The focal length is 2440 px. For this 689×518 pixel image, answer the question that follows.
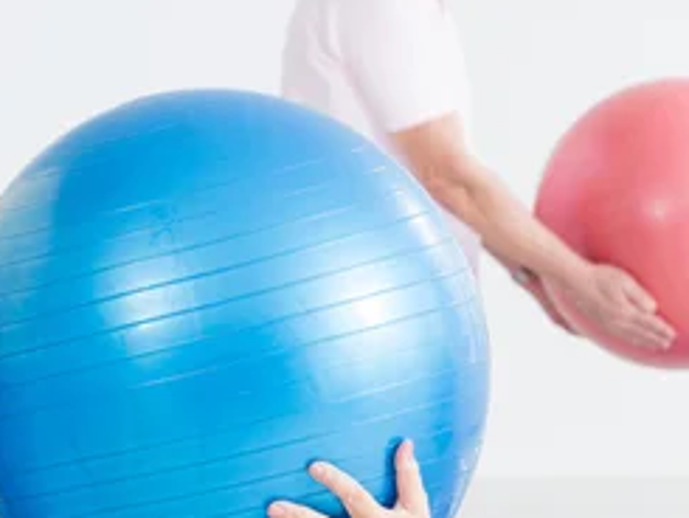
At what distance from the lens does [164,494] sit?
194cm

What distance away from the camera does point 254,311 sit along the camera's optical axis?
1.94 meters

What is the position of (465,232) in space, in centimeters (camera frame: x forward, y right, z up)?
(379, 19, 4)

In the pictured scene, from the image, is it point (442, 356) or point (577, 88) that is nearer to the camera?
point (442, 356)

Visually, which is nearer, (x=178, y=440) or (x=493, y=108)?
(x=178, y=440)

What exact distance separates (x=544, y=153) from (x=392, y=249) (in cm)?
493

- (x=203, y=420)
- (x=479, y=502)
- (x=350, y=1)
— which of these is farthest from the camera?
(x=479, y=502)

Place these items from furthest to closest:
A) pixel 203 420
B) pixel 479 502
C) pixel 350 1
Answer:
1. pixel 479 502
2. pixel 350 1
3. pixel 203 420

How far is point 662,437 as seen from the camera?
6988 millimetres

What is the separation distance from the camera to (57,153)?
210 cm

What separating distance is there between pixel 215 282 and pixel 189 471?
5.9 inches

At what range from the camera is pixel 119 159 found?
2.03 m

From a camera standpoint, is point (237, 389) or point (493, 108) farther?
point (493, 108)

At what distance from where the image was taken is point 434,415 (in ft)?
6.59

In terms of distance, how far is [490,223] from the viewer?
376 centimetres

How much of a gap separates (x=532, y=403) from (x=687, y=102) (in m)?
3.28

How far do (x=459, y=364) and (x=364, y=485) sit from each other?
0.15 metres

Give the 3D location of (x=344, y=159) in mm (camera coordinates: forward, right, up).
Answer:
(2068, 0, 84)

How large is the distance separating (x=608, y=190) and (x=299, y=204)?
178 cm

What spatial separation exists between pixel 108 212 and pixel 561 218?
192 centimetres

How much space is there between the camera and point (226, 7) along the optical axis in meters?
6.88

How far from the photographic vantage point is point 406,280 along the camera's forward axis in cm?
202

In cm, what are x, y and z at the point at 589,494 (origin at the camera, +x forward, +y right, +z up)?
(672, 68, -65)
